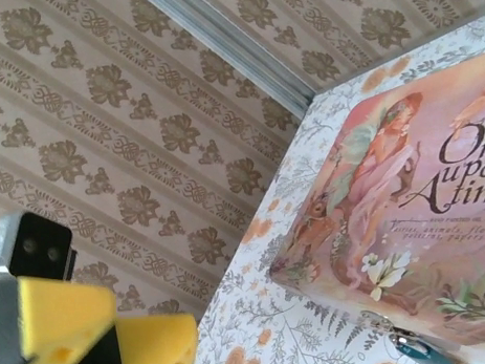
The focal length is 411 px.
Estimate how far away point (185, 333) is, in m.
0.233
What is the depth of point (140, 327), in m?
0.249
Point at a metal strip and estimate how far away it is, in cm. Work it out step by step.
Location: (235, 51)
Opposite edges: (221, 56), (242, 30)
Size in pixels = √((242 - 221)² + (56 - 30)²) = 33 px
Real size ≈ 5.4 cm
Depth = focal length × real size / size in pixels = 411 × 5.4 / 33 = 67.3 cm
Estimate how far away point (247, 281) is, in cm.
56.0
